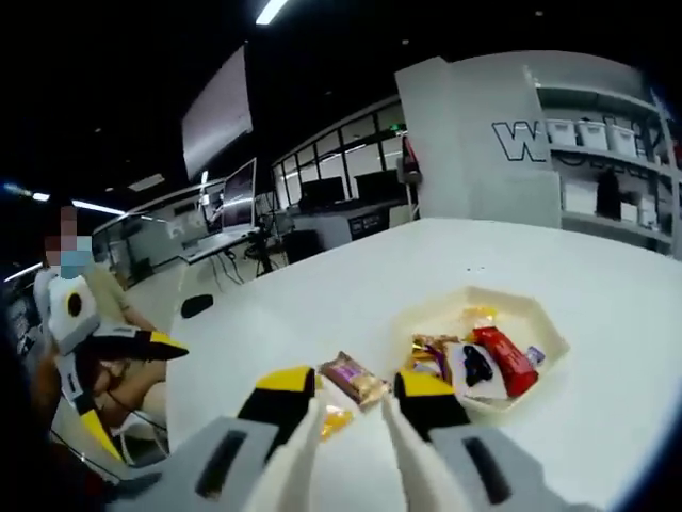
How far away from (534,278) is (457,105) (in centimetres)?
241.9

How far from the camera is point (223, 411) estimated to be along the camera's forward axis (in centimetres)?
18.8

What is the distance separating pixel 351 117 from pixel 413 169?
188.2 cm

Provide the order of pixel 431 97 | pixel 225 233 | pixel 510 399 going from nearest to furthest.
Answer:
pixel 510 399 → pixel 225 233 → pixel 431 97

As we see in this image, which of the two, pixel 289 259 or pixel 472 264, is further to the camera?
pixel 289 259

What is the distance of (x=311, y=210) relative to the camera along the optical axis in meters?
2.79

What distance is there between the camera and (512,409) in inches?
5.43

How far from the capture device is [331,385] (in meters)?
0.22

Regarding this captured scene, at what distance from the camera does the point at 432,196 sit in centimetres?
239.3

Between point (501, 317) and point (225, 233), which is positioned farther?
point (225, 233)

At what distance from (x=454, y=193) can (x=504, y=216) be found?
62.2cm

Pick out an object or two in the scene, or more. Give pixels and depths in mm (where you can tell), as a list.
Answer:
- brown packet (355, 379): 210 mm
- container (551, 333)

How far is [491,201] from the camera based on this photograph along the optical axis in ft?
6.57

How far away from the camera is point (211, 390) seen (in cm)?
21.7

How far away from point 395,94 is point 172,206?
18.850ft

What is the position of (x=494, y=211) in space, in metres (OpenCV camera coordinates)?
(1.560, -0.597, 2.017)

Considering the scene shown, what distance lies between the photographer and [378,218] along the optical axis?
2392 mm

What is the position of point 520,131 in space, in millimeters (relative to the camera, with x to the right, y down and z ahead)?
(1758, -1404, 1493)
